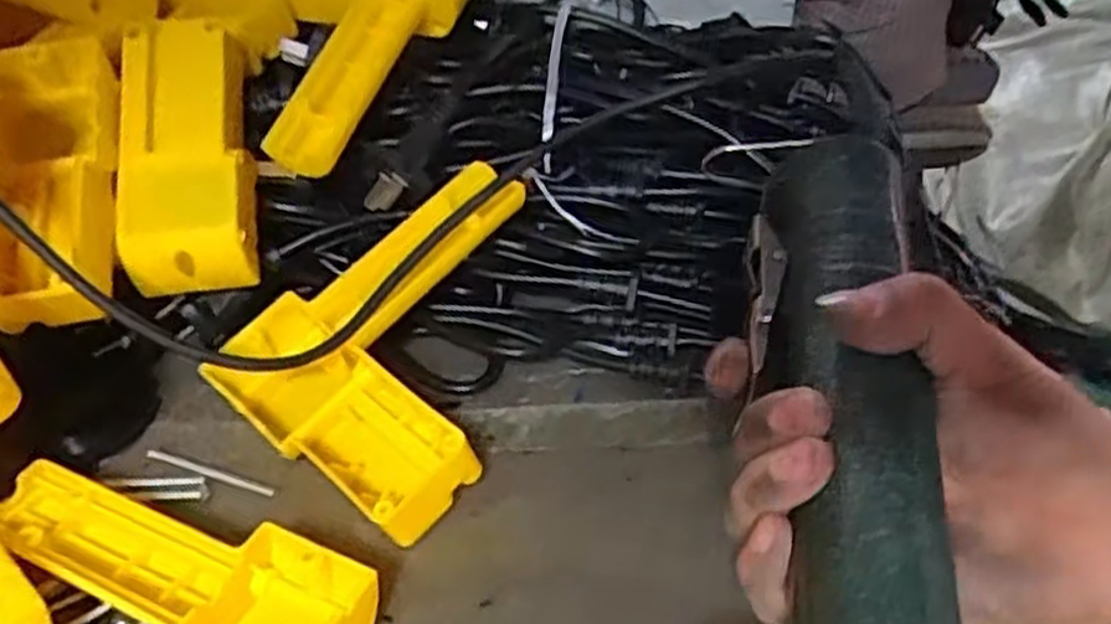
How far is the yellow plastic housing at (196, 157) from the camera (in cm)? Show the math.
Edges: (178, 19), (189, 292)
True size ≈ 11.3 cm
Size in the image = √((189 − 178)² + (292 − 19)²) = 273 px
Focal length ≈ 930 px
Depth = focal length × true size ÷ size in the image = 930 × 11.3 ÷ 273 = 38.5 cm
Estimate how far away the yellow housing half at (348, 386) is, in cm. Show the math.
Edges: (268, 442), (525, 185)
True size ≈ 14.3 cm
Size in the image = √((525 − 268)² + (442 − 185)²) = 363 px
Depth = focal length × true size ÷ size in the image = 930 × 14.3 ÷ 363 = 36.6 cm
